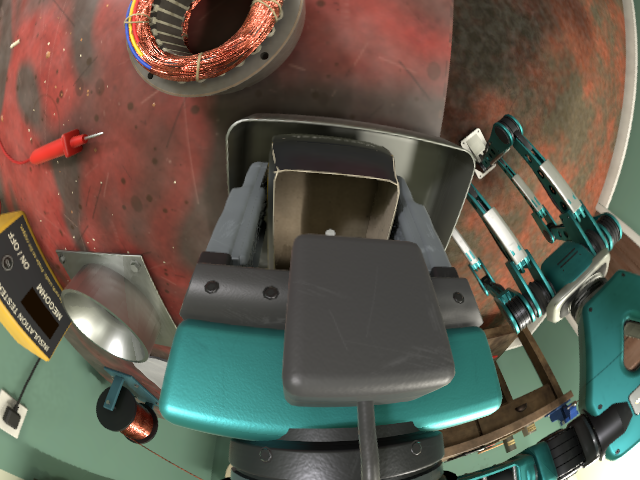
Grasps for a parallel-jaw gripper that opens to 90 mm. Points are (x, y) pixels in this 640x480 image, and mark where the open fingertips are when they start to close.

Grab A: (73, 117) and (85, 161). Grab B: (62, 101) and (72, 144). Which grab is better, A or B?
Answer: A

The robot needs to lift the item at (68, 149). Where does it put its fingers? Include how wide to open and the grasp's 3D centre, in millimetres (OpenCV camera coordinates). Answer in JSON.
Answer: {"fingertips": [[84, 119], [95, 151]], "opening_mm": 32, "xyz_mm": [-196, -89, 136]}

